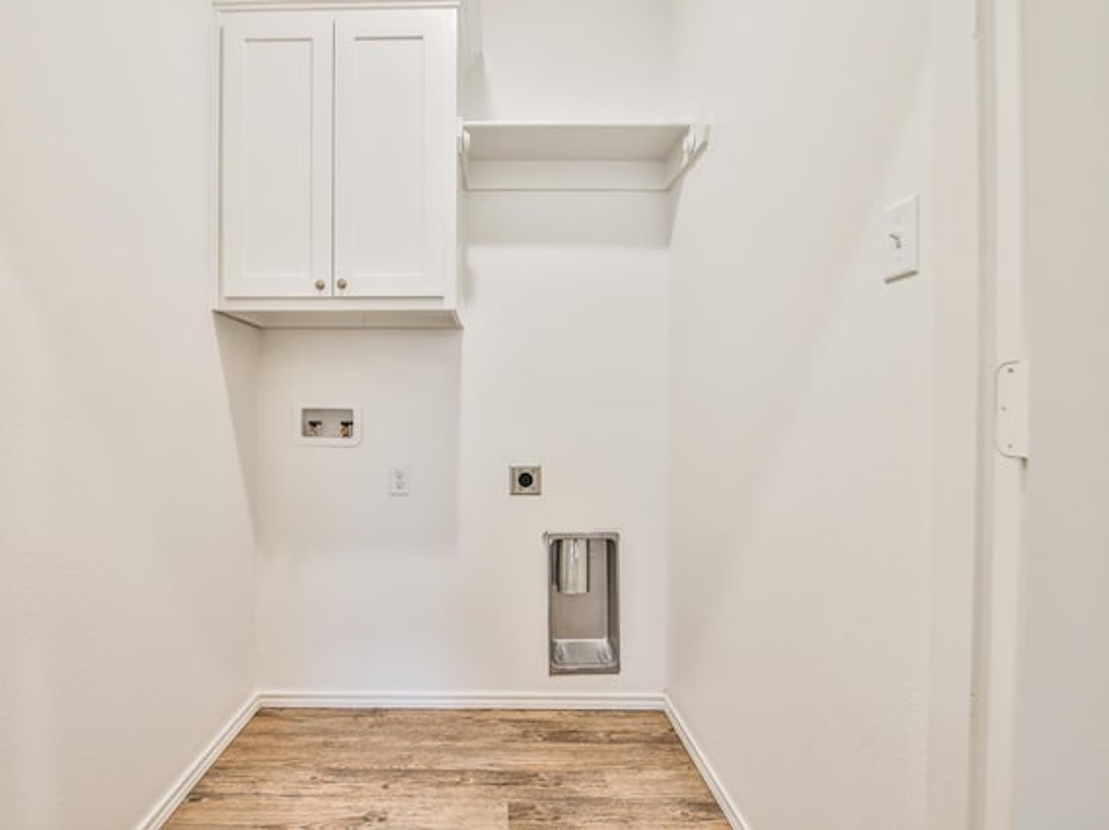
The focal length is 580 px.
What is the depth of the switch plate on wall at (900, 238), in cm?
88.3
